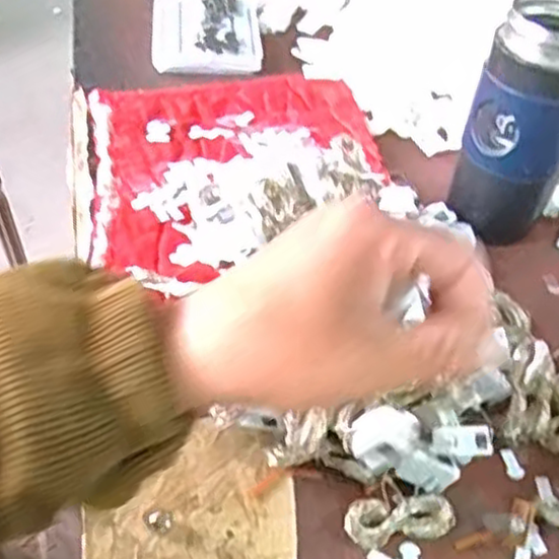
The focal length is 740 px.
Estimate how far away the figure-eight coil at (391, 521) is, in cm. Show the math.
Edges: (343, 529), (453, 509)
Physical size ≈ 5.4 cm
Size in the image = sqrt((453 - 343)^2 + (529 - 509)^2) = 112 px
Distance = focal length * physical size / size in the image = 740 * 5.4 / 112 = 35.7 cm
